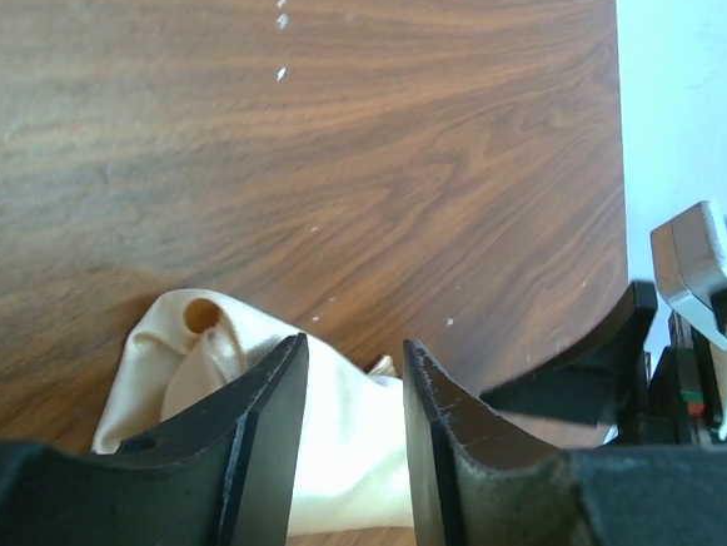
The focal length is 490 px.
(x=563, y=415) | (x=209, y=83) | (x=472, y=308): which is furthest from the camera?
(x=472, y=308)

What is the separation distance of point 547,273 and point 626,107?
28.5cm

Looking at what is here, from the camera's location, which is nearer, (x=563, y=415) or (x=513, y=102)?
(x=563, y=415)

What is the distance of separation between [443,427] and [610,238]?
0.499 m

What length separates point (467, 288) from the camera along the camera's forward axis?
29.7cm

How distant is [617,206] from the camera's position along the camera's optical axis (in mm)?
519

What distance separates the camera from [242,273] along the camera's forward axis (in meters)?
0.180

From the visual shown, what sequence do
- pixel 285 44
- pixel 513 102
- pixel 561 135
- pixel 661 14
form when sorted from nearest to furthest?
pixel 285 44 < pixel 513 102 < pixel 561 135 < pixel 661 14

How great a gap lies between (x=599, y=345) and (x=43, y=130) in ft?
0.781

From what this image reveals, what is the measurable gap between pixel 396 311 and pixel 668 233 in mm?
126

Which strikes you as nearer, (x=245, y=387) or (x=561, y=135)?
(x=245, y=387)

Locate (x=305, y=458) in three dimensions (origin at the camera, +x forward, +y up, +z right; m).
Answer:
(0.153, -0.058, -0.018)

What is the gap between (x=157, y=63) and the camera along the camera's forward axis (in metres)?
0.152

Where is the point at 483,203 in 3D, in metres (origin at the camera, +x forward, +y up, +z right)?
(0.304, 0.044, 0.076)

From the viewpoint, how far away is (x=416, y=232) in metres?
0.255

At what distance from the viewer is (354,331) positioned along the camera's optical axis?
8.91 inches

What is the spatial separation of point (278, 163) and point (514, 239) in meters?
0.207

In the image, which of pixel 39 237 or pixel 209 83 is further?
pixel 209 83

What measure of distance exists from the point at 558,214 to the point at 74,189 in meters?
0.355

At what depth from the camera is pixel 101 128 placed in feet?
0.465

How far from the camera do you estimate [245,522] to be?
0.260 feet

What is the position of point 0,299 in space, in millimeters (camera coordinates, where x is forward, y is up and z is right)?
(127, -7, -93)

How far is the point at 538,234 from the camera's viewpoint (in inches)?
14.51
